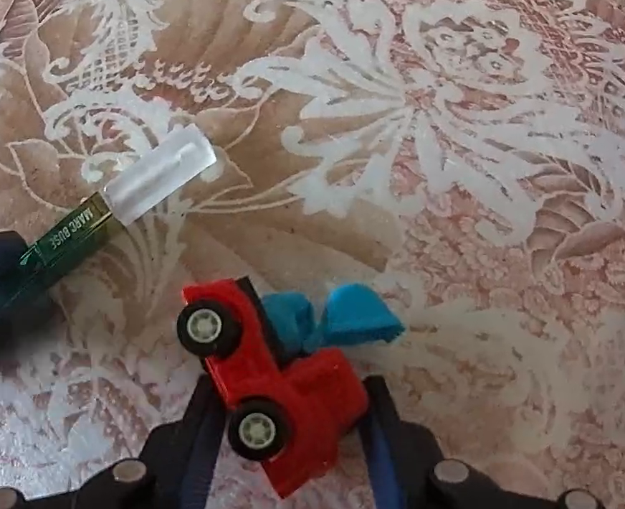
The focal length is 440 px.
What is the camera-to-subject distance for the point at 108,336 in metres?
0.126

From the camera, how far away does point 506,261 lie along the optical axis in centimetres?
13.4

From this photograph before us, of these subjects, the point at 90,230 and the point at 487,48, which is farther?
the point at 487,48

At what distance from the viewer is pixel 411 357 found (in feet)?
0.408

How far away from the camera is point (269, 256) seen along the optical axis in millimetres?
134

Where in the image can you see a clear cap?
(164, 176)

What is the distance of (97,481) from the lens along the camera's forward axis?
0.220 feet

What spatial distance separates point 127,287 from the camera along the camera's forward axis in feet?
0.430

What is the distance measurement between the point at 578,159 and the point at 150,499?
17.6 cm

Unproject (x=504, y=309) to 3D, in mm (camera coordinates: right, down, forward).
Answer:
(60, 16, 129)

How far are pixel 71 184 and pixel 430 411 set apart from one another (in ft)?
0.467

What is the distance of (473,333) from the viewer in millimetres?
127

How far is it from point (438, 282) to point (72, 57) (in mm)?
176

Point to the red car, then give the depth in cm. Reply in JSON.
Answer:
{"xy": [286, 406], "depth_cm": 9.0}

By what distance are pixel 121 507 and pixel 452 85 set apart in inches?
6.63

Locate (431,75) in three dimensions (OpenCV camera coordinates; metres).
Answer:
(0.046, -0.069, 0.157)

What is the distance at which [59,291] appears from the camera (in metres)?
0.131

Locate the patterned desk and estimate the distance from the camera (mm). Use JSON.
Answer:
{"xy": [501, 191], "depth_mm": 142}

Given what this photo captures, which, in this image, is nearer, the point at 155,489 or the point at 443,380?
the point at 155,489

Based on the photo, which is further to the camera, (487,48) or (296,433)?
(487,48)
